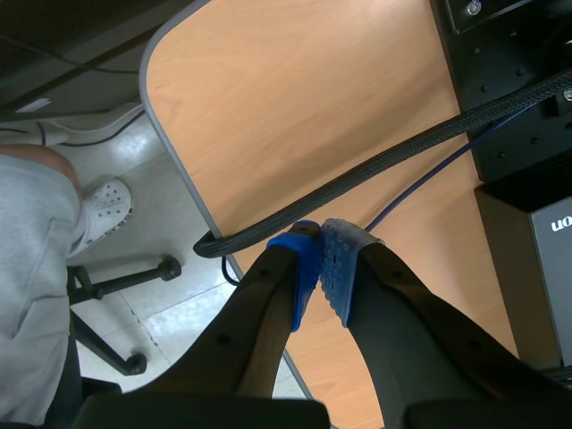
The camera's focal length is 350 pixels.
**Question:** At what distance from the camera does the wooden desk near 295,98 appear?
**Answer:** 288 mm.

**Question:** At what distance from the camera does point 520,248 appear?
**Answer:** 280 mm.

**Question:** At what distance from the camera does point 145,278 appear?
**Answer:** 1025 mm.

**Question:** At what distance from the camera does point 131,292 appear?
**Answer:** 1116 mm.

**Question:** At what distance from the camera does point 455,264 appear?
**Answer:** 343 mm.

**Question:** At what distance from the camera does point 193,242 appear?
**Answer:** 1069 mm.

